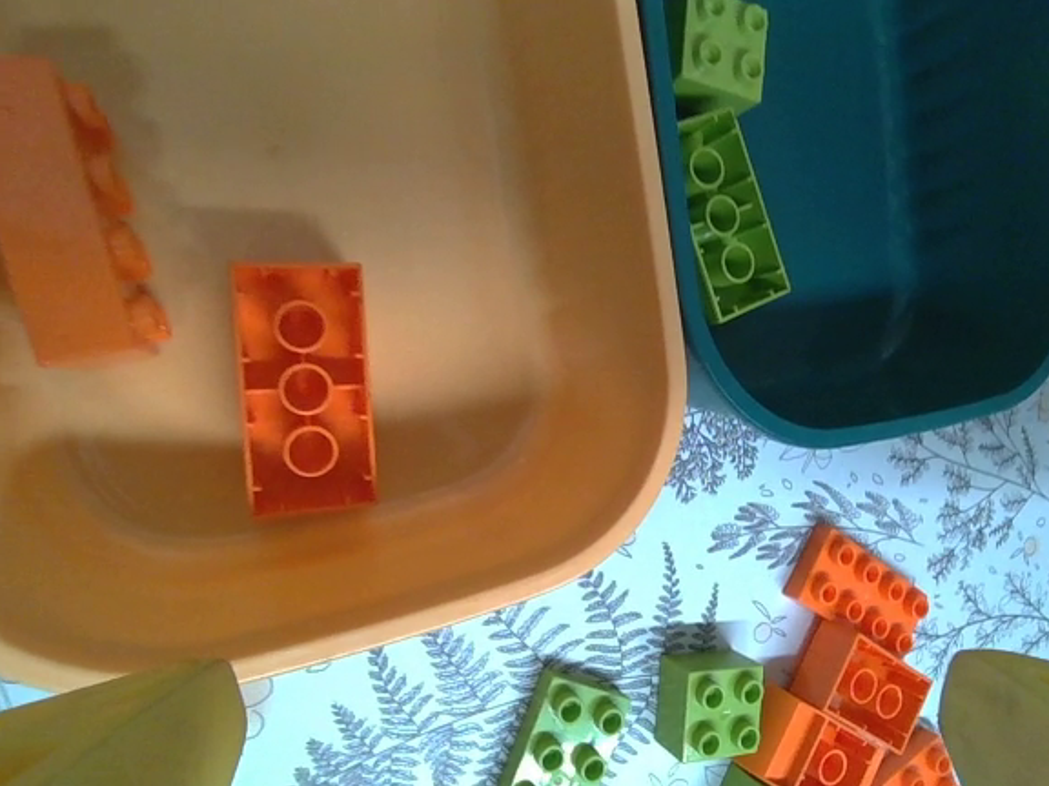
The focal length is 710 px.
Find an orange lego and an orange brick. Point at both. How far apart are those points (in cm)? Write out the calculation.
Orange lego: pixel (295, 312), depth ≈ 18.0 cm
Orange brick: pixel (838, 581), depth ≈ 27.6 cm
Gap across the image ≈ 19.5 cm
Depth gap = 27.6 − 18.0 = 9.6 cm
Distance = √(gap across the image² + depth gap²) = √(19.5² + 9.6²) = 21.7 cm
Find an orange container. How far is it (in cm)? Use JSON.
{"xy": [483, 175], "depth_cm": 21.8}
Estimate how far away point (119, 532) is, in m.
0.181
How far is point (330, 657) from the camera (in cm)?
14.6
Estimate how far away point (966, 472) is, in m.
0.318
